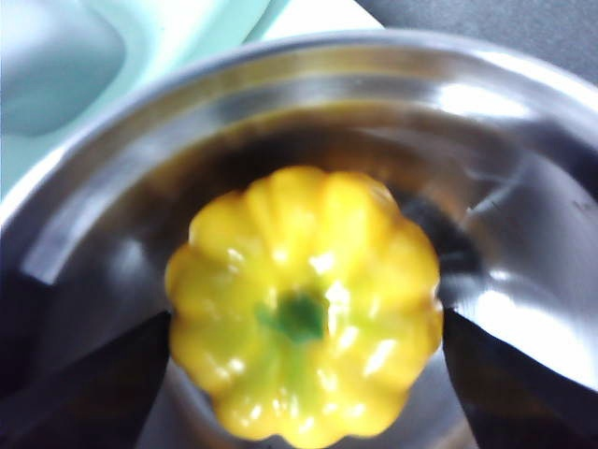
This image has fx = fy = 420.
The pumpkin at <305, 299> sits 4 inches from the camera.
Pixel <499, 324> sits 6 inches from the camera.
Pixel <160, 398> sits 6 inches from the camera.
